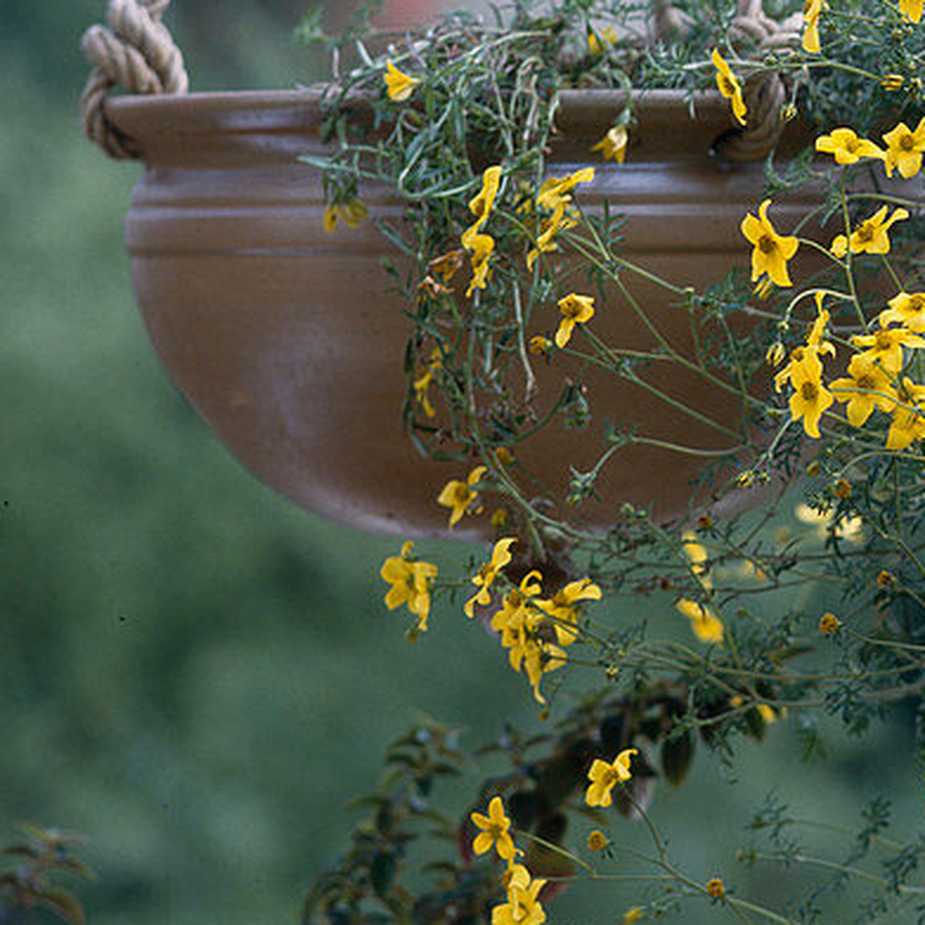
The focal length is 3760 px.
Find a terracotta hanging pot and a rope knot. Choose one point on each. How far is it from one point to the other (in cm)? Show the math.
Terracotta hanging pot: at (348, 320), depth: about 128.1 cm
Rope knot: at (128, 67), depth: about 132.8 cm
Difference in the image plane: about 12.5 cm
Depth difference = 132.8 - 128.1 = 4.7 cm
Total distance = sqrt(difference in the image plane^2 + depth difference^2) = sqrt(12.5^2 + 4.7^2) = 13.4 cm
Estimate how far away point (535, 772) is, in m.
1.482
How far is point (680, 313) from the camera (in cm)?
125.9
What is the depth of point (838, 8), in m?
1.244
